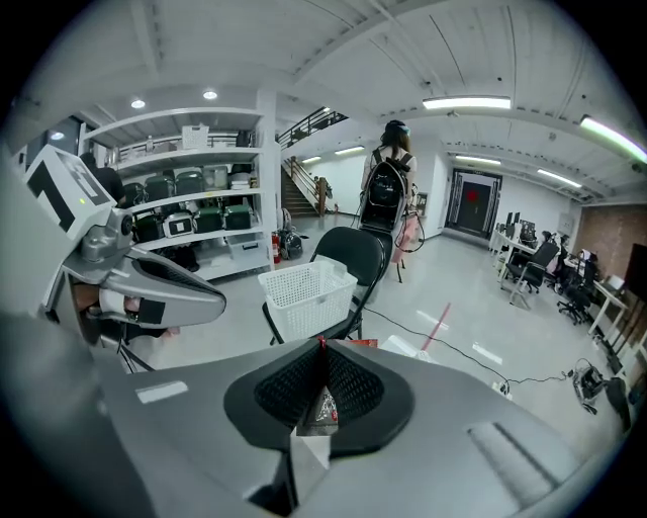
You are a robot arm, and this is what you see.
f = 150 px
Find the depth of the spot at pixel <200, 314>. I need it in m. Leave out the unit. 0.11
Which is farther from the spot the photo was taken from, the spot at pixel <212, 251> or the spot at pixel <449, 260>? spot at pixel <449, 260>
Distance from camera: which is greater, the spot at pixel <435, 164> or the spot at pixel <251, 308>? spot at pixel <435, 164>
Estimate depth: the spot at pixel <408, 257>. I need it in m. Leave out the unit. 2.61
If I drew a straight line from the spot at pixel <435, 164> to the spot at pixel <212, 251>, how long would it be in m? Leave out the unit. 4.92
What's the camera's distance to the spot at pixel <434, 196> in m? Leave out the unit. 3.34
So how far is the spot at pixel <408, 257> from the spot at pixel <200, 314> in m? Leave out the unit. 3.02
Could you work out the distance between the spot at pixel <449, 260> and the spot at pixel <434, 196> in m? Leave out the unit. 1.94
